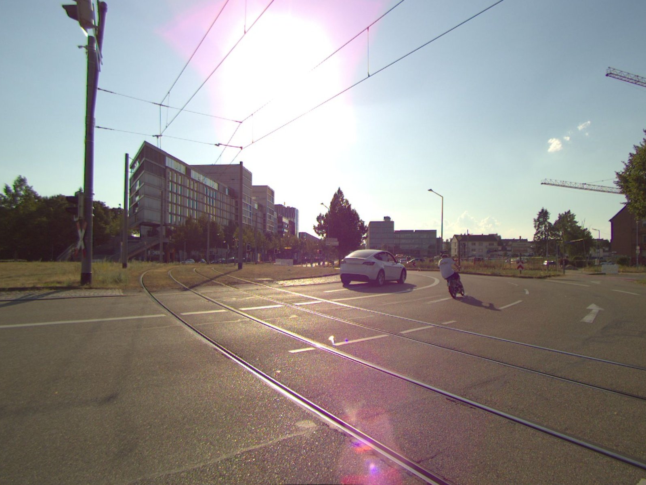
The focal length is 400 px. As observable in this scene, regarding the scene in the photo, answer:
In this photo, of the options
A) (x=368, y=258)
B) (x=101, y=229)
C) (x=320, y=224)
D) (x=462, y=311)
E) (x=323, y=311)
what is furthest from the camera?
(x=320, y=224)

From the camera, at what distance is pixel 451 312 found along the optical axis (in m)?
9.93

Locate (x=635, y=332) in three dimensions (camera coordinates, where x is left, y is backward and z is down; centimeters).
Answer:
(-614, -783, 169)

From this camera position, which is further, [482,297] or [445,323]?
[482,297]

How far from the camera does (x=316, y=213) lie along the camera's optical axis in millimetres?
79952

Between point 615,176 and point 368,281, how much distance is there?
21251 mm

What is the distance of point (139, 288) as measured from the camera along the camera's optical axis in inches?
527

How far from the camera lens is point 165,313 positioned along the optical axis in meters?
8.71

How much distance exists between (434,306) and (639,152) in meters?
23.0

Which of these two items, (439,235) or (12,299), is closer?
(12,299)

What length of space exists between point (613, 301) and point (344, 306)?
378 inches

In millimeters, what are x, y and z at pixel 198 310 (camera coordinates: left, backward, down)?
(2895, -9251, 1525)

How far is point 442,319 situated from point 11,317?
352 inches

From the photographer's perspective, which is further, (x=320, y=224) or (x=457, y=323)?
(x=320, y=224)

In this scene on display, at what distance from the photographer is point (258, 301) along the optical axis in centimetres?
1096

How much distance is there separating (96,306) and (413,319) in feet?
24.2

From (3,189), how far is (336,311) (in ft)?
230

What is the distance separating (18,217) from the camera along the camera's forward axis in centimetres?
5845

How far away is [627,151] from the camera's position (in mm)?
26687

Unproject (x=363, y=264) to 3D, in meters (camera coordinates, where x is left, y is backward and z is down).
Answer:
(-1.73, -16.96, 0.90)

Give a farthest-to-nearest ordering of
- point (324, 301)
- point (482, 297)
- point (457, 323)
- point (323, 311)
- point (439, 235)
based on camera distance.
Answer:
point (439, 235) → point (482, 297) → point (324, 301) → point (323, 311) → point (457, 323)

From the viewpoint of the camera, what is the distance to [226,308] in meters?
9.64

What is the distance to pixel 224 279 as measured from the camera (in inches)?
710
